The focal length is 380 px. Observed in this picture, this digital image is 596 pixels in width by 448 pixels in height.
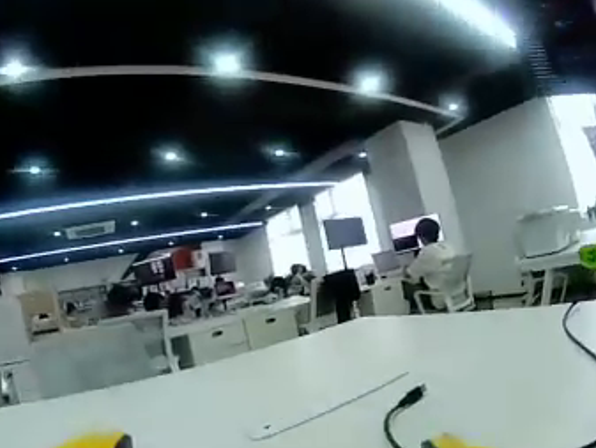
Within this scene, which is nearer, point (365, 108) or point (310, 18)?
point (310, 18)

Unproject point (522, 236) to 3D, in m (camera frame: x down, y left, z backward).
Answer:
(0.045, -1.437, -2.075)

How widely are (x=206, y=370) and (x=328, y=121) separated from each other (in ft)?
13.712

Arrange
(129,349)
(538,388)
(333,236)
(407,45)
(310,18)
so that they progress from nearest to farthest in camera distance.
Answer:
(538,388) < (129,349) < (310,18) < (407,45) < (333,236)

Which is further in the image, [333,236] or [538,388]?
[333,236]

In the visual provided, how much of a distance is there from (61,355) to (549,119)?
5415mm

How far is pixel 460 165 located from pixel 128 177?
4847 millimetres

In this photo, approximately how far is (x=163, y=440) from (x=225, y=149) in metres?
4.594

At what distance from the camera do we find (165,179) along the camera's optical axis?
5.072 m

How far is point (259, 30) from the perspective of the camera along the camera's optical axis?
2.691 meters

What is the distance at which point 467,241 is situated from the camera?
5367mm

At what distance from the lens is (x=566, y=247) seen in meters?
2.004

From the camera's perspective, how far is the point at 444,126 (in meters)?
5.148

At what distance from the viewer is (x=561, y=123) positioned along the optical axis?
380.5 cm

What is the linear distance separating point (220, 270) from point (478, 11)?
4659 mm

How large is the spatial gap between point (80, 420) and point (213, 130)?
4.007 metres

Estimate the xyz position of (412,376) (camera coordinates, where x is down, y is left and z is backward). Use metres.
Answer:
(0.242, -0.192, -0.553)

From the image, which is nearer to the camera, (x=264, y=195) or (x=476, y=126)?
(x=476, y=126)

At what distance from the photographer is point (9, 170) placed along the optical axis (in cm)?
335.6

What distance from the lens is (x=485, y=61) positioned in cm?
349.1

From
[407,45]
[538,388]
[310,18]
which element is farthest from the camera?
[407,45]

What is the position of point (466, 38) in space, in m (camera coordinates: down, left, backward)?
(-1.841, -1.665, -3.076)

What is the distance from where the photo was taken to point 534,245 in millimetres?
2004
